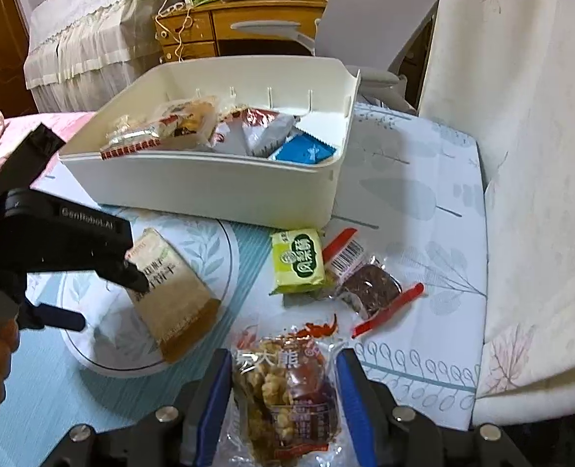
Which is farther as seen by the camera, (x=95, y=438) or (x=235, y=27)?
(x=235, y=27)

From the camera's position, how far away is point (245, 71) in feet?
1.273

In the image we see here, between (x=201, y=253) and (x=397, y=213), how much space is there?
19.6 centimetres

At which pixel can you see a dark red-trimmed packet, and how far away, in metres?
(369, 288), 0.221 metres

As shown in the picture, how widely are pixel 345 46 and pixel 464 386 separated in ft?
2.790

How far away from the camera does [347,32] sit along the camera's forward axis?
0.709 m

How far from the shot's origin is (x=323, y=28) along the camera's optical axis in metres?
0.796

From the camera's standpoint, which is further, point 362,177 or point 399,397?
point 362,177

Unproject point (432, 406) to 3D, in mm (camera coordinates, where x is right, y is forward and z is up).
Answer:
(108, 176, -123)

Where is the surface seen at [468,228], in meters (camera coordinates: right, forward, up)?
(0.190, 0.278, 0.011)

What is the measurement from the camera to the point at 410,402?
180 millimetres

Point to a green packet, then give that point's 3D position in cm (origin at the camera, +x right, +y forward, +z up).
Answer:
[298,261], at (0.9, 23.9, -2.2)

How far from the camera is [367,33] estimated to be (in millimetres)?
637

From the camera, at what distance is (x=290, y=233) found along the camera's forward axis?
0.849 feet

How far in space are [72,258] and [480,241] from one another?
1.154 ft

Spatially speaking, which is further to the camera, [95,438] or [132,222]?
[132,222]

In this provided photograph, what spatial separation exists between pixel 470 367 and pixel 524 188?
15.3 cm

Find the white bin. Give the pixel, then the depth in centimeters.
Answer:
[209, 180], 24.1 centimeters

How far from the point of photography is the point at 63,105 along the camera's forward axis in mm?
1543

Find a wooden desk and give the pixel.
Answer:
(244, 32)

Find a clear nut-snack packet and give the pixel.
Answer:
(288,407)

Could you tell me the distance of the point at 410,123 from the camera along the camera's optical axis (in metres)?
0.399
